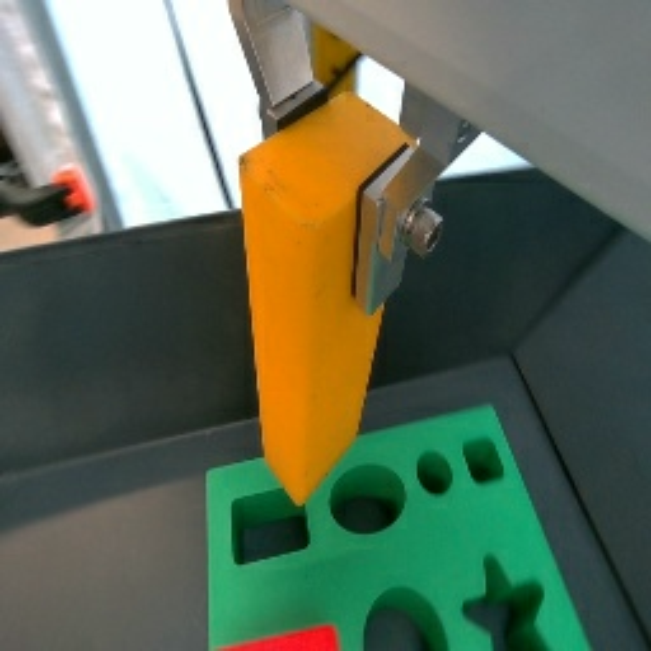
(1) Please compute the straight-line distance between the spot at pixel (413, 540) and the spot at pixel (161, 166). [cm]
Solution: ~30.8 cm
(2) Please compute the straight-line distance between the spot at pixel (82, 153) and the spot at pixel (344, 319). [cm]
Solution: ~24.4 cm
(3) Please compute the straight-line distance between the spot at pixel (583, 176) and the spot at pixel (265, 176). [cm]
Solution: ~8.1 cm
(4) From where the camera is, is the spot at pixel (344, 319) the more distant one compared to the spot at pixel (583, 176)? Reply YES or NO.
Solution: YES
